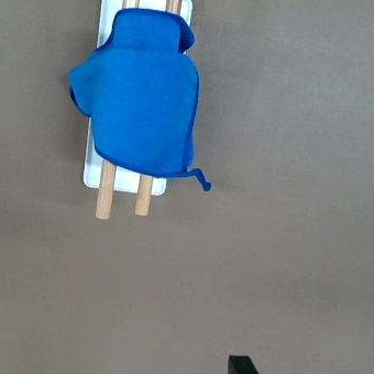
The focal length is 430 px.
The remaining forward travel before the fingers are even with the towel at 143,106 is 9.6 inches.
To point right at the towel at 143,106, I need to shift 0.8 inches right and 5.1 inches up.
Looking down the gripper's axis, the fingertips are behind the rack at 106,174 by 10.3 inches.
Aiming the end effector at the rack at 106,174 requires, in the camera image, a move up.
